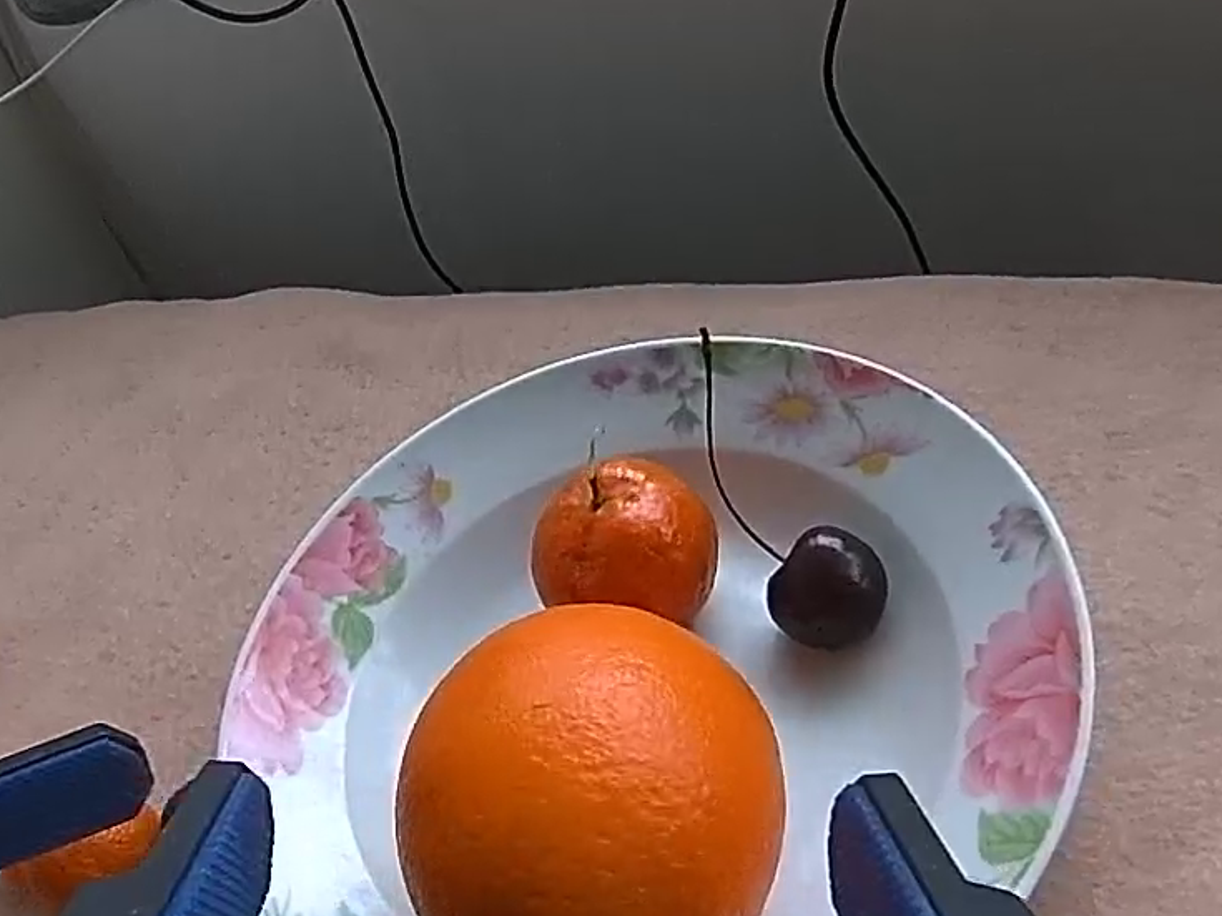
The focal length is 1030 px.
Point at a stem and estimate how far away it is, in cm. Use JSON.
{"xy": [714, 467], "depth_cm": 24.1}
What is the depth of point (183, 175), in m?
0.559
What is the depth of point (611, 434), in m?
0.252
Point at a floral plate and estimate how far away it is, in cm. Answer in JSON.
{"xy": [971, 692], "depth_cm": 17.9}
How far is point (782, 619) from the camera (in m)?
0.209
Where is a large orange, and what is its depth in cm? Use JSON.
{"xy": [594, 767], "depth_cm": 13.9}
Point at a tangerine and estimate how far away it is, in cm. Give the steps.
Pixel: (620, 534)
Opposite edges: (535, 523), (717, 548)
Span in pixels = √((717 - 535)² + (548 - 523)²) = 184 px
Physical span ≈ 3.9 cm
Depth = focal length × physical span / span in pixels = 1030 × 3.9 / 184 = 21.8 cm
